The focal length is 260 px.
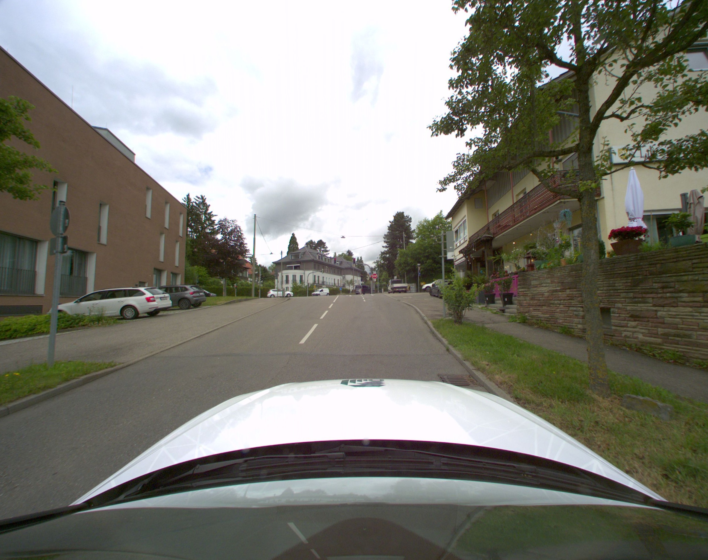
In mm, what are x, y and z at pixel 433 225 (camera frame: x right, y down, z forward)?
(11156, -7836, 39706)

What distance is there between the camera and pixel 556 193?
3.51 meters

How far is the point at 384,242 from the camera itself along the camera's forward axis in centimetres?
5455

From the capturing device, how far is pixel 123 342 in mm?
7324

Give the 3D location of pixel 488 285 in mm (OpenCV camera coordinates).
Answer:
(6585, 338, 13472)

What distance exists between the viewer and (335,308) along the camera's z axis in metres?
15.4

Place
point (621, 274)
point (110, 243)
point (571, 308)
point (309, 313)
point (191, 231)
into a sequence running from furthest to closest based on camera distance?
1. point (191, 231)
2. point (110, 243)
3. point (309, 313)
4. point (571, 308)
5. point (621, 274)

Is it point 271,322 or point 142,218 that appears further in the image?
point 142,218

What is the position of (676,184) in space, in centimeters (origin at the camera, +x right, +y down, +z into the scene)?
(1065, -309, 889)

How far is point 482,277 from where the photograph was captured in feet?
49.2

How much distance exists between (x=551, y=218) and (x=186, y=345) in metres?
14.6

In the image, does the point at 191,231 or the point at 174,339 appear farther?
the point at 191,231

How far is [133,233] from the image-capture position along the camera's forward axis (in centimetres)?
1958

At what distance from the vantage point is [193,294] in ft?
53.9

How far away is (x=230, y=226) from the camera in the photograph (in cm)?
2663

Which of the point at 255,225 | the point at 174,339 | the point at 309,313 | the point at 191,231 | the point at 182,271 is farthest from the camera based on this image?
the point at 191,231

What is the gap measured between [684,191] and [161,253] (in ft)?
106

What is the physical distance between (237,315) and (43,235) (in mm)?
9701

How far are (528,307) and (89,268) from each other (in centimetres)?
2274

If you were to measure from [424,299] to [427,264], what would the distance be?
58.1 feet

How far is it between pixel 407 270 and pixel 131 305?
35.1 meters

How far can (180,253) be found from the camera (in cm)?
2747
